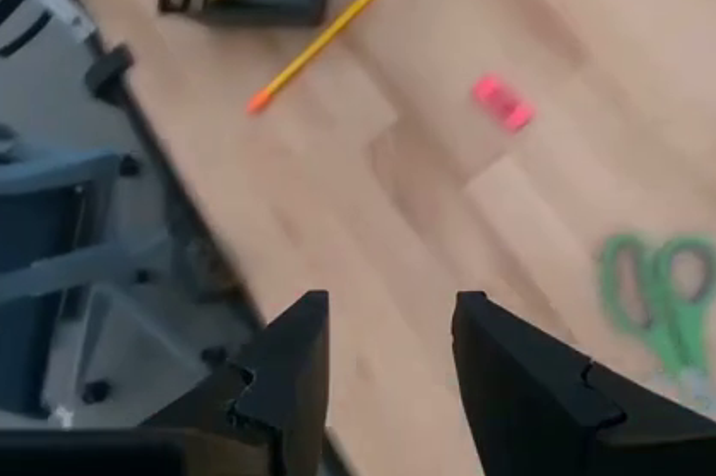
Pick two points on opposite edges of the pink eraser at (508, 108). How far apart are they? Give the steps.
Real size ≈ 5.1 cm
Opposite edges: (478, 81), (525, 124)
Size in pixels = sqrt((525 - 478)^2 + (124 - 81)^2) = 64 px
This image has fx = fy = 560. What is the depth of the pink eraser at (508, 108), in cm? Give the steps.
Distance from the camera = focal length * real size / size in pixels = 560 * 5.1 / 64 = 44.6 cm
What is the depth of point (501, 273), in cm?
41.8
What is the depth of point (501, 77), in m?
0.438
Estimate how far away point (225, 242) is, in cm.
50.4
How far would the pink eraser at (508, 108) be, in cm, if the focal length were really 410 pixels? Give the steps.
Distance from the camera = focal length * real size / size in pixels = 410 * 5.1 / 64 = 32.7 cm
